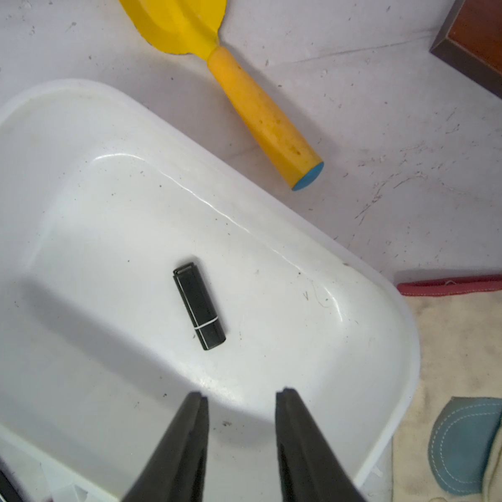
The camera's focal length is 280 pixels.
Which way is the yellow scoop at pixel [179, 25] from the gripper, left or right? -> Left, that's it.
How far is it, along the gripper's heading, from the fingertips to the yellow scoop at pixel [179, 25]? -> Still 0.168 meters.
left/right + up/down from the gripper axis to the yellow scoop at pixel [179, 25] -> Move the gripper 0.043 meters left and 0.128 meters up.
